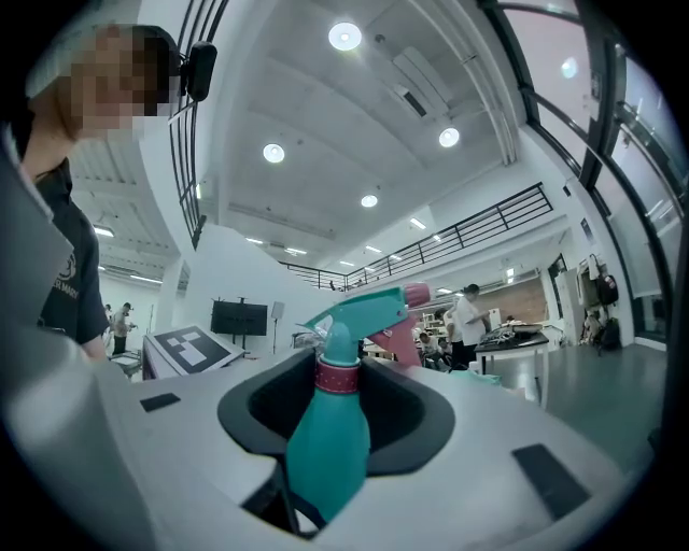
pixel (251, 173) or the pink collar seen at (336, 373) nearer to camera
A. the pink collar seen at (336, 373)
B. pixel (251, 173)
A
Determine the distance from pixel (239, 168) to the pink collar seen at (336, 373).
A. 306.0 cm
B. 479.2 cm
B
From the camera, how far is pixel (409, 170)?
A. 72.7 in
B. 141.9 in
B
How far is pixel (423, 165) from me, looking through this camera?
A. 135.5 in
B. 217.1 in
A
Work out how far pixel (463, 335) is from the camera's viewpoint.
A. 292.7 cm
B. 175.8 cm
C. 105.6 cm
B
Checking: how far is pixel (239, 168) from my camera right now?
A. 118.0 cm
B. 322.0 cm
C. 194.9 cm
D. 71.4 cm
B
